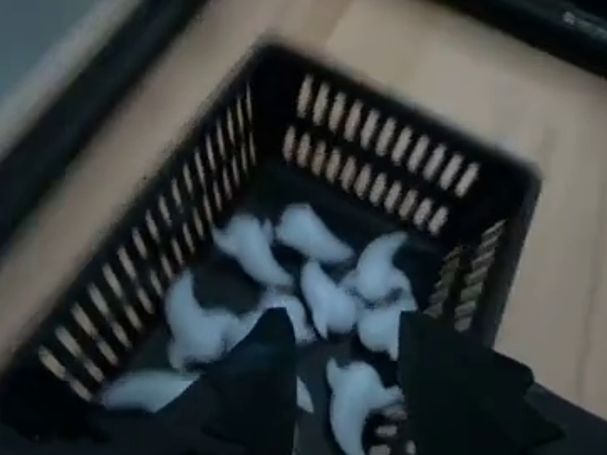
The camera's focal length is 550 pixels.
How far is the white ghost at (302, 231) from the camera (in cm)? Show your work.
Actual size ≈ 2.8 cm
Opposite edges: (284, 212), (333, 263)
Size in pixels = √((333 - 284)² + (263 - 212)²) = 71 px
Distance from the camera = focal length · actual size / size in pixels = 550 · 2.8 / 71 = 21.7 cm
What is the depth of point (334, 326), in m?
0.199
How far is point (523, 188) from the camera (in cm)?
19.0
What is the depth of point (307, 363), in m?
0.194
